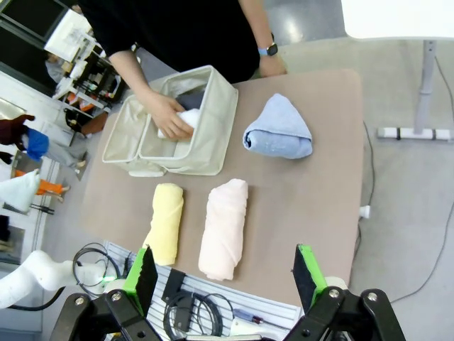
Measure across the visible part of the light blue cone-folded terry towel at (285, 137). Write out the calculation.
Physical size ≈ 14.0 cm
Edge pixels: (258, 117), (308, 154)
Apparent size = √((308 − 258)² + (154 − 117)²) = 62 px
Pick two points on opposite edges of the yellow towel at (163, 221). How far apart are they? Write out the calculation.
Physical size ≈ 23.3 cm
Edge pixels: (158, 264), (168, 183)
Apparent size = √((168 − 158)² + (264 − 183)²) = 82 px
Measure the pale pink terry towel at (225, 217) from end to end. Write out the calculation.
Physical size ≈ 23.4 cm
Edge pixels: (216, 279), (232, 180)
Apparent size = √((232 − 216)² + (279 − 180)²) = 100 px
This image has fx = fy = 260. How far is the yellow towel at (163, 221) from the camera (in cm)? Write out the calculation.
Distance from the camera = focal length × physical size ÷ apparent size = 260 × 23.3 ÷ 82 = 73.9 cm
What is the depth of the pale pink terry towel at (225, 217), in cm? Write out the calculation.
Distance from the camera = focal length × physical size ÷ apparent size = 260 × 23.4 ÷ 100 = 60.8 cm
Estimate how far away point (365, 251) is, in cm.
120.8
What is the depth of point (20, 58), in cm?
302.7
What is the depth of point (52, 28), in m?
3.21
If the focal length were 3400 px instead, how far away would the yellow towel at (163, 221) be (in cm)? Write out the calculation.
Distance from the camera = focal length × physical size ÷ apparent size = 3400 × 23.3 ÷ 82 = 966.1 cm
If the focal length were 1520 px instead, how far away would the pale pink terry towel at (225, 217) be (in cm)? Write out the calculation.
Distance from the camera = focal length × physical size ÷ apparent size = 1520 × 23.4 ÷ 100 = 355.7 cm
